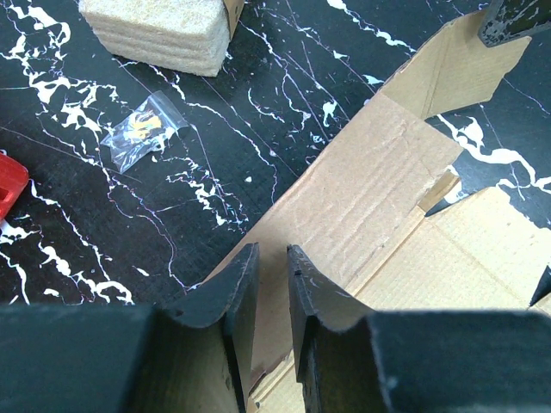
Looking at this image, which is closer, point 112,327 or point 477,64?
point 112,327

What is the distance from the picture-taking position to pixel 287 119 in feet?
0.849

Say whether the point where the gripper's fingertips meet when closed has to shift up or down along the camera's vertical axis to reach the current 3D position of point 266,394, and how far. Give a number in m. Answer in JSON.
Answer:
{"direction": "down", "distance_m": 0.103}

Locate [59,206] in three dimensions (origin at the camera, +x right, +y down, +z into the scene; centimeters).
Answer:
(-16.6, -0.3, 25.5)

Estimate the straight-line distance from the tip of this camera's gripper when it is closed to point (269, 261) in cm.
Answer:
0.6

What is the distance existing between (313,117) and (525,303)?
0.644ft

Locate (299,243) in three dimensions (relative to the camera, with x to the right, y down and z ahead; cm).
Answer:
(1.0, 1.6, 15.4)

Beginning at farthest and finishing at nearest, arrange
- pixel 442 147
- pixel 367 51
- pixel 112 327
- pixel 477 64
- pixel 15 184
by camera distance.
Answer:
pixel 367 51 > pixel 15 184 > pixel 477 64 > pixel 442 147 > pixel 112 327

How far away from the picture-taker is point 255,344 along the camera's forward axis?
0.149 metres

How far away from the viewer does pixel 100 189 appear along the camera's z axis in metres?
0.256

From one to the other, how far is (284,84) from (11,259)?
0.247m

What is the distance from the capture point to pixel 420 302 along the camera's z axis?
8.95 inches

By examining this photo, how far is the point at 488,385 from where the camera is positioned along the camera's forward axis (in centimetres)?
2.9

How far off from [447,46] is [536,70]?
0.133 metres

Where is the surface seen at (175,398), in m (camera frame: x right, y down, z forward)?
(-0.015, 0.029, 0.051)

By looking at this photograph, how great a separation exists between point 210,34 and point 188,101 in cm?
5.6

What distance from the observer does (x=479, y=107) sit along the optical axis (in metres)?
0.253

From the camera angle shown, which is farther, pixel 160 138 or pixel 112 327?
pixel 160 138

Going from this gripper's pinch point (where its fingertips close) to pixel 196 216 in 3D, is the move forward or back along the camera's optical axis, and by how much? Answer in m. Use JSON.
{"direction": "forward", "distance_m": 0.099}

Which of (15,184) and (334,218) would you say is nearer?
(334,218)

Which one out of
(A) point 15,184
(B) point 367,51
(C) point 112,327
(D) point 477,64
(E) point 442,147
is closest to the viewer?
(C) point 112,327

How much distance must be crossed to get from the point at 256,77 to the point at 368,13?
0.353 ft

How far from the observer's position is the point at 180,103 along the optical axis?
266 mm

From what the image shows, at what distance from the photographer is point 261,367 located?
0.148m

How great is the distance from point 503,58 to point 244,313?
22.3 centimetres

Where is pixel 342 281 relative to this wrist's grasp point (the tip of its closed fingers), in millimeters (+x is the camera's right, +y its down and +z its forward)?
(31, 13, 0)

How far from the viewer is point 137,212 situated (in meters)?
0.251
